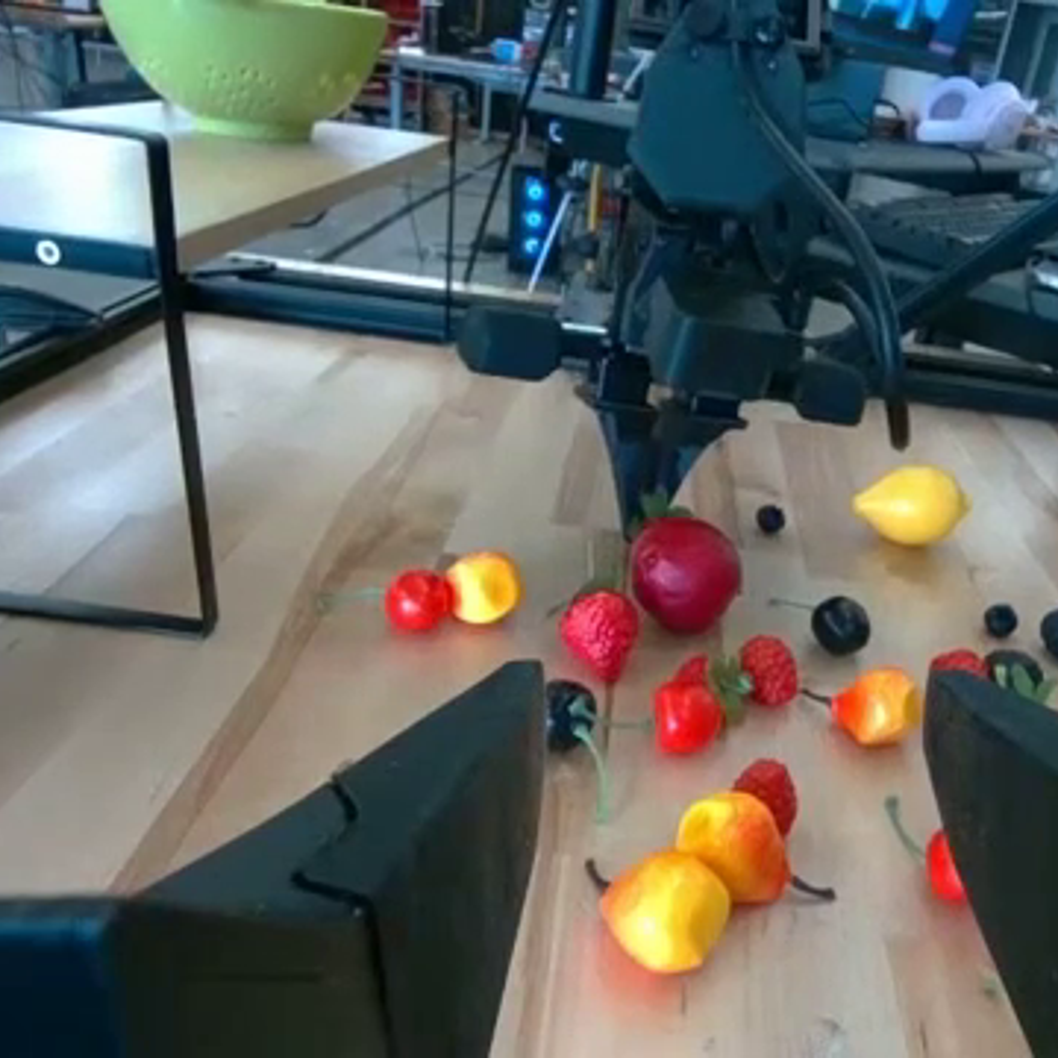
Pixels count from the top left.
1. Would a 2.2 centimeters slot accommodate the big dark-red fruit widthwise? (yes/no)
no
